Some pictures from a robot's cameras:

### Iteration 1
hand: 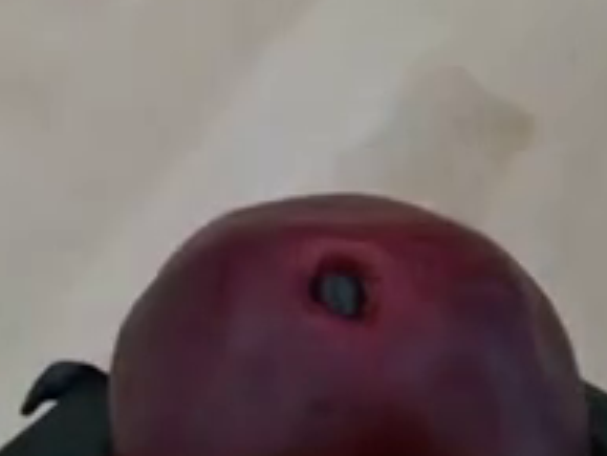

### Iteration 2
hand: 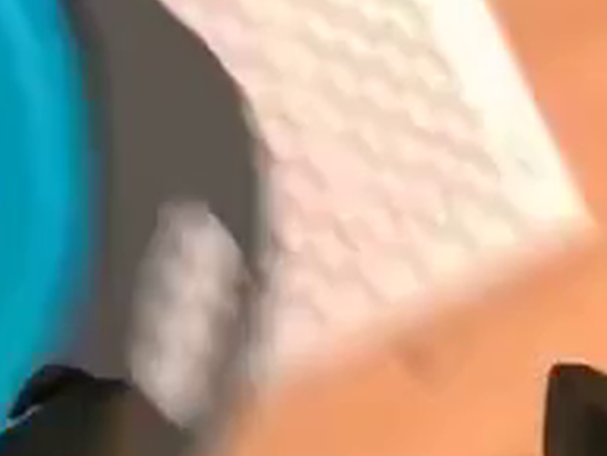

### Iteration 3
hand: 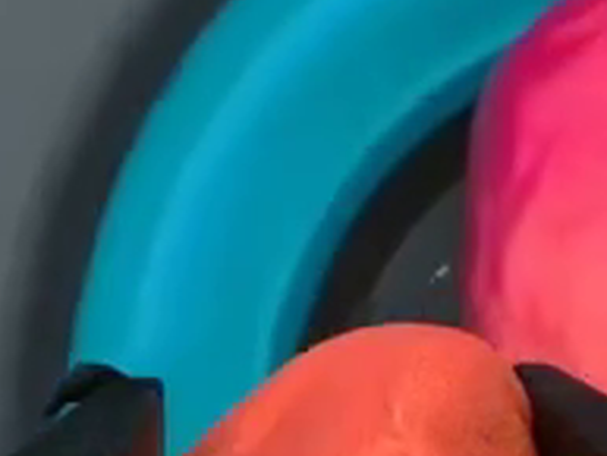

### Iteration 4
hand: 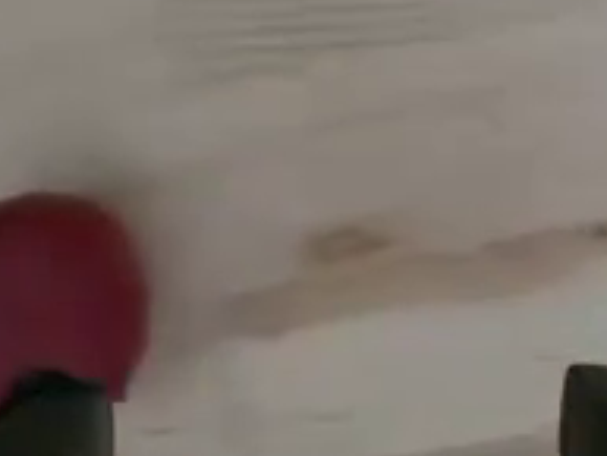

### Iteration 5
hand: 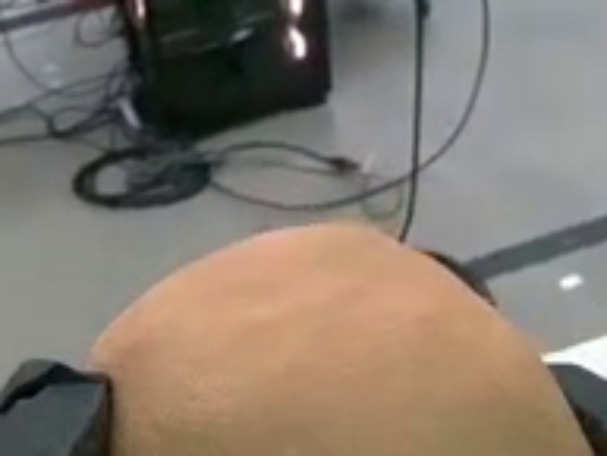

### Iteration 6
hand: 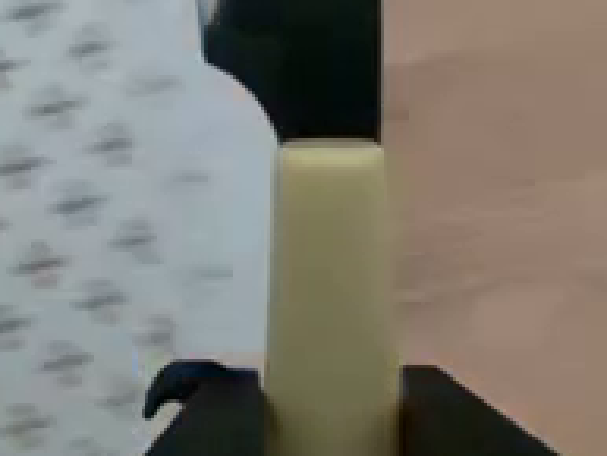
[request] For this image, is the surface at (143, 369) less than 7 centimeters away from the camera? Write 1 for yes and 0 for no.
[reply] 0
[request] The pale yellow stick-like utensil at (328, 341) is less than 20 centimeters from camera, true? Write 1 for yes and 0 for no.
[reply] 1
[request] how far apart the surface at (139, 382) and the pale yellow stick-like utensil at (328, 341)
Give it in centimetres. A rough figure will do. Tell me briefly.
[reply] 7 centimeters
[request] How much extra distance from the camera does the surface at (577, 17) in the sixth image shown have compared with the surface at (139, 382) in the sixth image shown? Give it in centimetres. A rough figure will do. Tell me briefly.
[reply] My estimate is 18 centimeters.
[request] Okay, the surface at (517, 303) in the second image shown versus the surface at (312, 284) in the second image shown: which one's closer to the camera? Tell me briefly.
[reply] The surface at (312, 284) in the second image shown, I think.
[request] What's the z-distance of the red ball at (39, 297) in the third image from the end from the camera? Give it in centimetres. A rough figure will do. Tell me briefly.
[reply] Approximately 20 centimeters.
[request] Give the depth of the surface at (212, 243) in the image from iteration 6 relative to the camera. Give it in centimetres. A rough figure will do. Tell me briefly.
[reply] 16 centimeters, roughly.
